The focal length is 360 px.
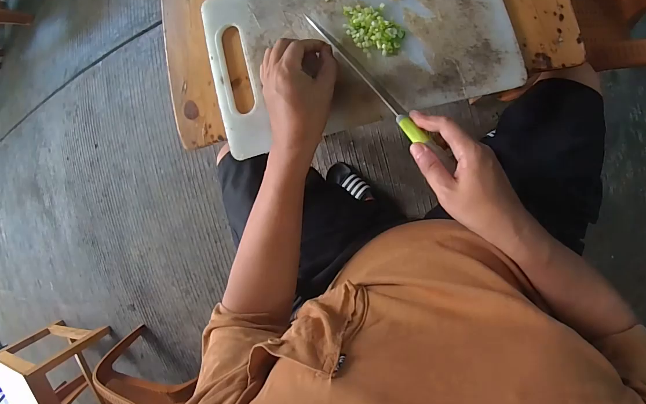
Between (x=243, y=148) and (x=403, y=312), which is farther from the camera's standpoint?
(x=243, y=148)

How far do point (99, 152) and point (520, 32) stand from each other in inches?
59.20

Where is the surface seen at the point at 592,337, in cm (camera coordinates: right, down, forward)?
(26.9, 14.0, 26.4)

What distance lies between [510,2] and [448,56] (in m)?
0.122

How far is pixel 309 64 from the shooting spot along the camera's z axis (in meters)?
0.402

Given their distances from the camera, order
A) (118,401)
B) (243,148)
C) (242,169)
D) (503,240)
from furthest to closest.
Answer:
(118,401) > (242,169) > (243,148) > (503,240)

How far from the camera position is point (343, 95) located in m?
0.424

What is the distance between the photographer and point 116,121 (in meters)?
1.244

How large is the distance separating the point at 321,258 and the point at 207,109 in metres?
0.271

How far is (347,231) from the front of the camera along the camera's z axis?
52.5cm

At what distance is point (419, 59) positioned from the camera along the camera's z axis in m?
0.391

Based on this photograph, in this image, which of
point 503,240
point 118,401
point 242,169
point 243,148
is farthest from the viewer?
point 118,401

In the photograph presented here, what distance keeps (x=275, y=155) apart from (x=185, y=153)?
0.883m

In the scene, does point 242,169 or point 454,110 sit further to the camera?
point 454,110

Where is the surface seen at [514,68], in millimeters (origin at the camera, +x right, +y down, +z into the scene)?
(227, -159, 360)

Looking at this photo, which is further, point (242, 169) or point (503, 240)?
point (242, 169)

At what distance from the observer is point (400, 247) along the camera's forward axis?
378 millimetres

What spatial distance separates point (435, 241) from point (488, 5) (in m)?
0.296

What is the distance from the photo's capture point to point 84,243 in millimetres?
1382

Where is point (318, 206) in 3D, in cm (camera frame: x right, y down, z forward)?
(-0.8, 0.7, 58.8)

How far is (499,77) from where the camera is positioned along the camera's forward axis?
1.211ft

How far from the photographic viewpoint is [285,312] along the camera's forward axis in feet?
1.364

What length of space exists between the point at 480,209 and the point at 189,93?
42.2 cm
